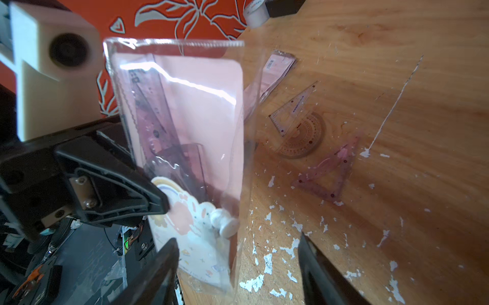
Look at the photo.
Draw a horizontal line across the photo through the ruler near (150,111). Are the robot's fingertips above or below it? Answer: below
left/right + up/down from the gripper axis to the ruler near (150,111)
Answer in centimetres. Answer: left: 5.0 centimetres, up: 6.3 centimetres
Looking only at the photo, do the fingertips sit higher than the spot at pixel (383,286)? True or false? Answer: true
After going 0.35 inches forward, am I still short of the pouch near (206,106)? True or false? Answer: true
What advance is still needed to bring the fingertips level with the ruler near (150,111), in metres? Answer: 0.031 metres
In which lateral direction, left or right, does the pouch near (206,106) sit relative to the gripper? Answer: left
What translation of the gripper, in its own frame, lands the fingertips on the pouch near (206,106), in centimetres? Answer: left: 1.7 centimetres, up: 6.8 centimetres, forward: 2.1 centimetres
